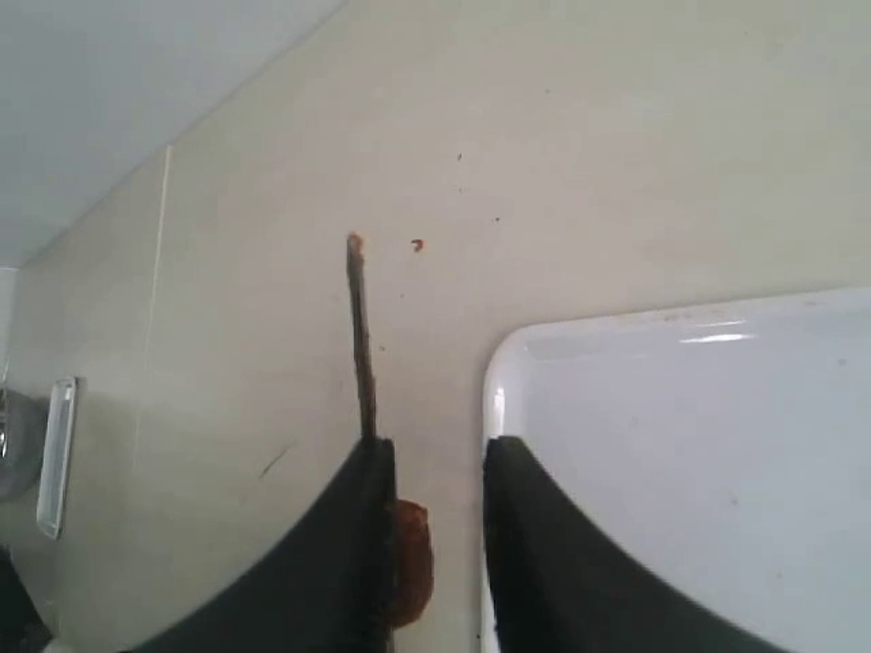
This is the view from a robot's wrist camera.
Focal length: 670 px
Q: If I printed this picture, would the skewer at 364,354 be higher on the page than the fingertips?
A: yes
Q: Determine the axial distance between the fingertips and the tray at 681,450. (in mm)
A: 114
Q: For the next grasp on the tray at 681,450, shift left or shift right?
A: right
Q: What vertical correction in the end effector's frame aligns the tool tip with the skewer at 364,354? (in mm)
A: 111 down
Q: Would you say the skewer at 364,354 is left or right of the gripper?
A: left
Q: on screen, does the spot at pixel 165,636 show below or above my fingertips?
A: below
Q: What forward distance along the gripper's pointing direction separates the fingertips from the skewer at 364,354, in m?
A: 0.294
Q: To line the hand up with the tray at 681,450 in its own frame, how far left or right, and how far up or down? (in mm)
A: 92 right / 67 down
